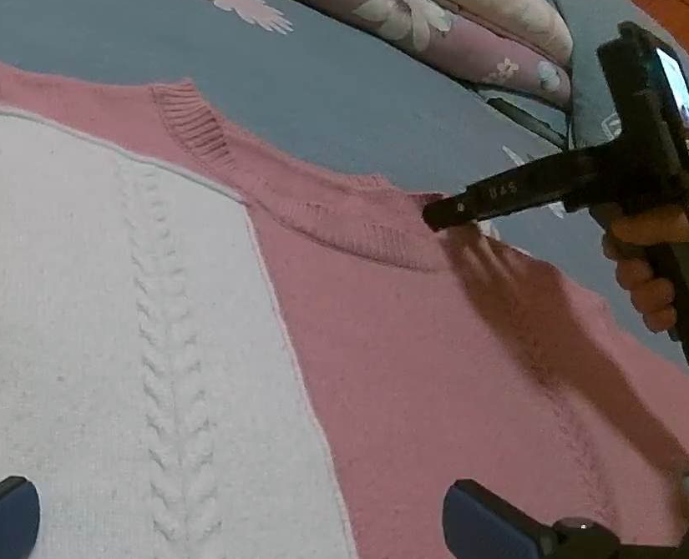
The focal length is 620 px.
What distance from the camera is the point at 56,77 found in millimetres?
277

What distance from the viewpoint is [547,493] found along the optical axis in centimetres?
26.5

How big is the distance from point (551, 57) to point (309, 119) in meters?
0.755

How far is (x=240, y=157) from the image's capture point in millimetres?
327

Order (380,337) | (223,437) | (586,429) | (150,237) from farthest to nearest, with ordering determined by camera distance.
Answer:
1. (586,429)
2. (380,337)
3. (150,237)
4. (223,437)

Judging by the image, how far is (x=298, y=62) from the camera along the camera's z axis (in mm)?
550

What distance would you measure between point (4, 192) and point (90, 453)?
108mm

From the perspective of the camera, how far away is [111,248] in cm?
21.6

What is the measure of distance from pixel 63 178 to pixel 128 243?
0.131 feet

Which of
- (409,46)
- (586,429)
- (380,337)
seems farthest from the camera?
(409,46)

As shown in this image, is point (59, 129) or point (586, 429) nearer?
point (59, 129)

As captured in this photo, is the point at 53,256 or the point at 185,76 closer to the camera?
the point at 53,256

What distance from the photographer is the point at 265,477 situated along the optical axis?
0.183 m

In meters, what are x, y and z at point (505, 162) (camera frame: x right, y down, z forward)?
(0.187, -0.136, 0.693)

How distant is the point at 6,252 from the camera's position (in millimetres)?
182

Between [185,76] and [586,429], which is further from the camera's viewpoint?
[185,76]

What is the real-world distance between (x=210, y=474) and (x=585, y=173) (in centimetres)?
24.4

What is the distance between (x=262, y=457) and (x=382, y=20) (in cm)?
80.0

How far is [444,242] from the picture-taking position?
1.300 feet

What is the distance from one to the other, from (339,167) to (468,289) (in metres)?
0.116

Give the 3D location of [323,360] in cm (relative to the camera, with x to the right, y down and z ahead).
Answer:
(-0.8, 3.2, 24.4)

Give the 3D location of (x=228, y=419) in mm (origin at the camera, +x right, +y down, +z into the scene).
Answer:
(-36, 44, 192)

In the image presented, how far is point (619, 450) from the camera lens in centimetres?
33.5
